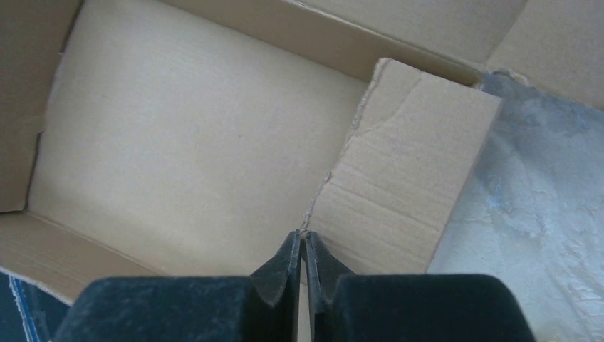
> How far back from the lens is the tray floor at (178,142), in cm? A rough figure will do. Format: JSON
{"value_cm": 22}
> How far back from the lens is the spot at (422,199), in cm? A rough figure will do. Format: JSON
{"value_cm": 14}
> How far back from the lens is the spot at (204,193), in cm? A rough figure will do. Format: JSON
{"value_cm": 22}
> How far back from the lens is the spot at (225,239), in cm? A rough figure will do. Format: JSON
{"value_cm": 22}
